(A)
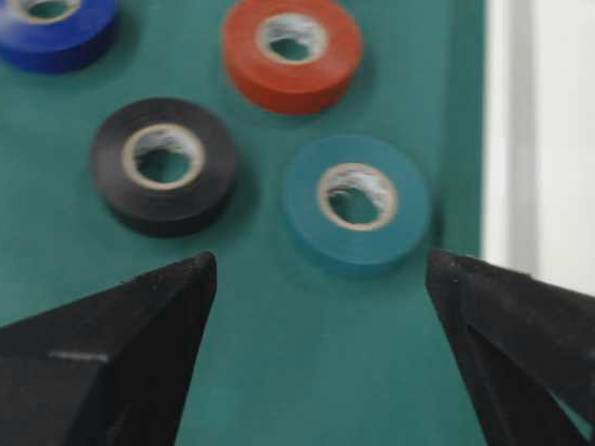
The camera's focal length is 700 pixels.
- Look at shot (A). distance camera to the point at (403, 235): 330 mm.
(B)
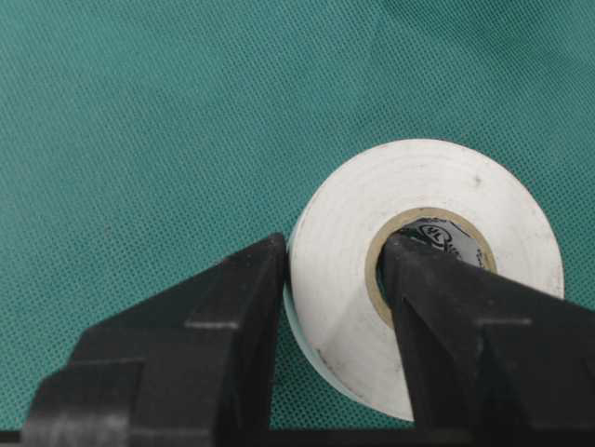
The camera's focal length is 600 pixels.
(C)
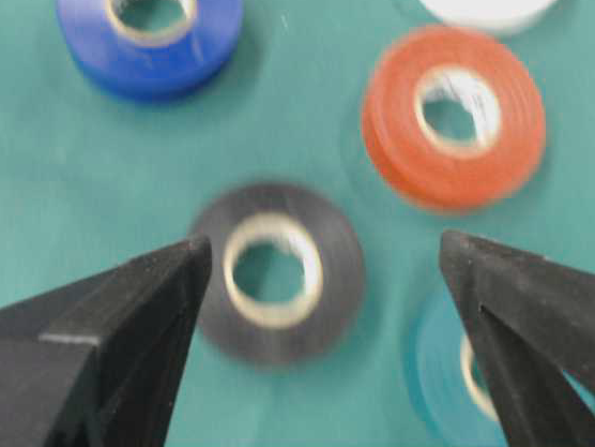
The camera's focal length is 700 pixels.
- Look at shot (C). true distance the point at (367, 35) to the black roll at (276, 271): 117 mm.
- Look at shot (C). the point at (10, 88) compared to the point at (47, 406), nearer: The point at (47, 406).
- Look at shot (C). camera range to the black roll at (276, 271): 279 mm.
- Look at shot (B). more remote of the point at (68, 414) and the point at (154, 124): The point at (154, 124).
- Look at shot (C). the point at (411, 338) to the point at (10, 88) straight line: 192 mm.
